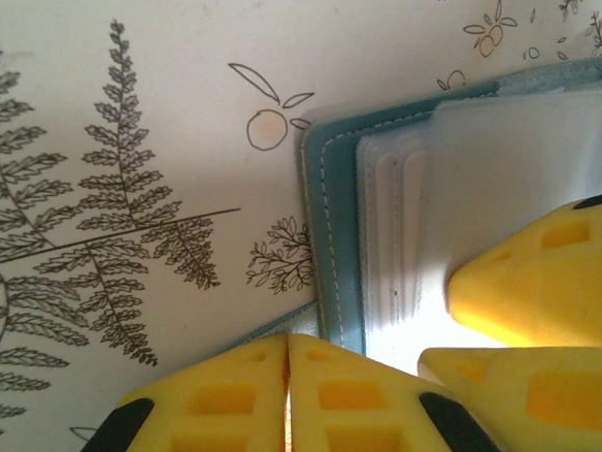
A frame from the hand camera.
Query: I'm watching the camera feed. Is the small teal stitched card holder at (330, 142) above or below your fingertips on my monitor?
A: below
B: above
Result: B
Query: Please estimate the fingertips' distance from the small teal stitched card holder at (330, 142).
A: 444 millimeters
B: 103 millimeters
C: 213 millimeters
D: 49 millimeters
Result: D
